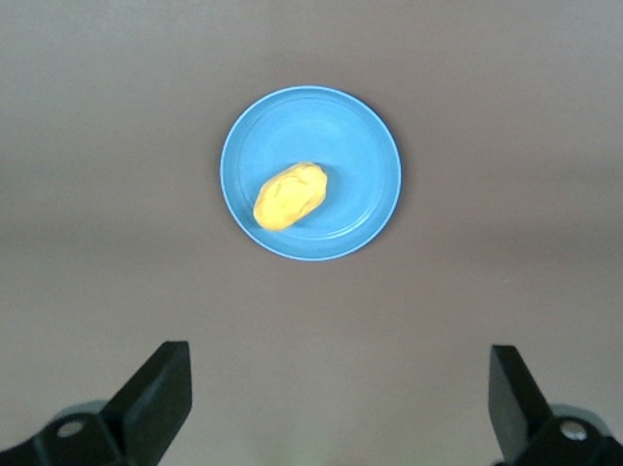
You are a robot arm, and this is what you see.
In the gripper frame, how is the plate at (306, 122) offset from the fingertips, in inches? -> left: 2.6 inches; up: 2.6 inches; forward: 16.3 inches
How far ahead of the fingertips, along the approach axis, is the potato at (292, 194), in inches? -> 14.6 inches
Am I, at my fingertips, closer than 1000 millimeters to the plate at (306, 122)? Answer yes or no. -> yes
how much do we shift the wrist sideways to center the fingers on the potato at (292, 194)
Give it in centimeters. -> left: 7.6 centimeters
